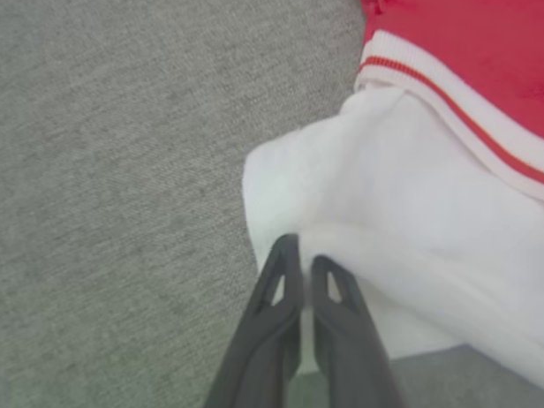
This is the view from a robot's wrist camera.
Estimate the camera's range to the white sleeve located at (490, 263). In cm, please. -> Roughly 10.9 cm from the viewpoint.
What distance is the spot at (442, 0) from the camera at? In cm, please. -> About 13.9 cm.
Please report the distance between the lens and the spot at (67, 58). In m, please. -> About 0.161 m.
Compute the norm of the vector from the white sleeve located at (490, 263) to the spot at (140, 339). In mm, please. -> Roughly 98 mm in a straight line.
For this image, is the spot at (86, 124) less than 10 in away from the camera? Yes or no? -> Yes
